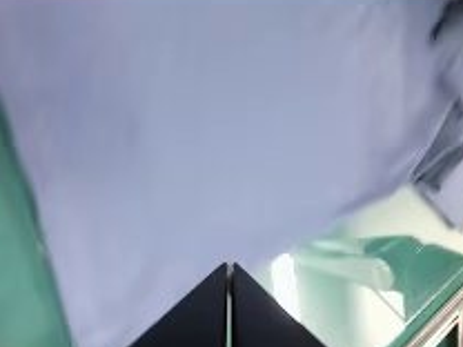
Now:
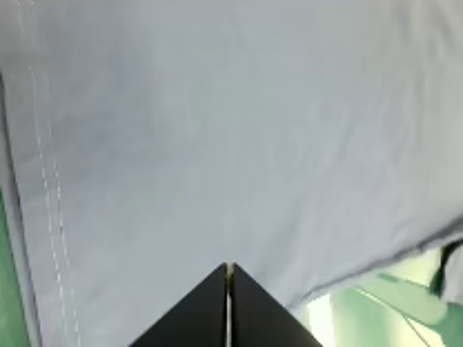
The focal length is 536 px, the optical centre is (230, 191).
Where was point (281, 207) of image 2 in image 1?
[217, 113]
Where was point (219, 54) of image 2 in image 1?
out of view
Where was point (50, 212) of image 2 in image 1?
out of view
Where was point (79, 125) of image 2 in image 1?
out of view
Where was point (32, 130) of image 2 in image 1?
out of view
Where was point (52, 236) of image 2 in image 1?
out of view
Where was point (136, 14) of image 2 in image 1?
out of view
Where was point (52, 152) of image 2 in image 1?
out of view
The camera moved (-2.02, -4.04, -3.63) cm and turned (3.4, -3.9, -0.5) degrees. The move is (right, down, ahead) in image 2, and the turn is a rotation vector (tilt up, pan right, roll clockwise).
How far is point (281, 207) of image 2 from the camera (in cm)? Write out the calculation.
Match in image 1: (217, 113)
Lens distortion: small
Without the rotation = (217, 113) rotated by (-3.4, 3.9, 0.5) degrees = (254, 145)
Disparity in y = 145 - 207 = -62 px
Pixels from centre = 145 - 191 = -46 px
Depth = (focal length * move down - pixels from centre * move ahead) / disparity = (536 * (-4.04) - (-46) * (-3.63)) / (-62) = (-2165.44 - 166.98) / (-62) = -2332.42 / (-62) = 37.6 cm
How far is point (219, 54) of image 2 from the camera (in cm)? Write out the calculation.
Match in image 1: out of view, so can't triangulate
Estimated depth ~ 31.7 cm
